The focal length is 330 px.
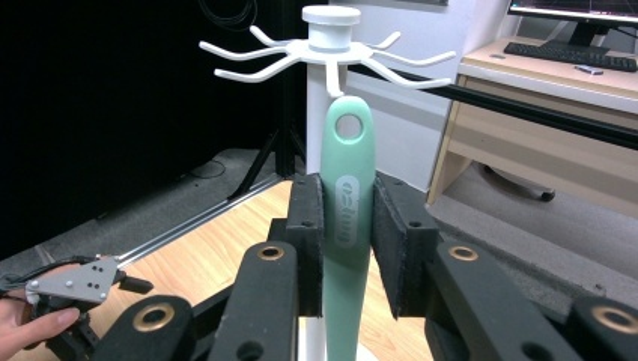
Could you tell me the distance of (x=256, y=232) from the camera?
63.7 cm

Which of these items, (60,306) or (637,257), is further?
(637,257)

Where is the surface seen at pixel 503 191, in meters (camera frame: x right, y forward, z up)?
(1.034, 1.821, -0.065)

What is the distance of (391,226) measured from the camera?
0.082 m

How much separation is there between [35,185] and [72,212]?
7.39 inches

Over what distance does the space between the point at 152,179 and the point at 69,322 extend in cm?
132.8

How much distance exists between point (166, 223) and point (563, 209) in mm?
2003

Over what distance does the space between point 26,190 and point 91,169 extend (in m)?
0.212

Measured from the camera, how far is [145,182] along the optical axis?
5.048ft

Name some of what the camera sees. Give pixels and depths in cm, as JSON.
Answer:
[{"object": "spatula handle", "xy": [346, 226], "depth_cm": 10.5}, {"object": "keyboard", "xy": [572, 57], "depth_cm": 121.3}]

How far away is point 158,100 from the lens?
4.606 feet

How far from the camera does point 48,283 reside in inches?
12.77

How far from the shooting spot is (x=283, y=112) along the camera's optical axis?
1586 mm

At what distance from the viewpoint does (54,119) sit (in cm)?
114.6

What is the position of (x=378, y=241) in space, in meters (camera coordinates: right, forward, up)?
(0.018, 0.096, -0.018)

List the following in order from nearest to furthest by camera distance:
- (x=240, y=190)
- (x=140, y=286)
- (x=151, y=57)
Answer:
(x=140, y=286), (x=151, y=57), (x=240, y=190)

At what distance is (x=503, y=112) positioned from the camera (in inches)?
37.95

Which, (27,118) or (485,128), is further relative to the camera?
(485,128)
